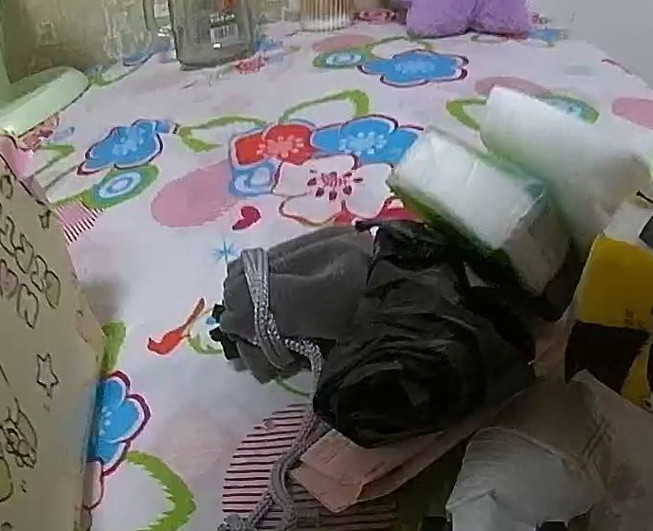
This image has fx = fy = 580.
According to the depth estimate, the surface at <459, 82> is 407mm from the camera.
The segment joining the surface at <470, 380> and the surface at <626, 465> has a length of 59mm.
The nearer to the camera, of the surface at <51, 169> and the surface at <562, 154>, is the surface at <562, 154>.
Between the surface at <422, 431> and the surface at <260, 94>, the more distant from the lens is the surface at <260, 94>.
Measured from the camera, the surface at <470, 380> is 126mm away.
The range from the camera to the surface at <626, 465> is 139mm.
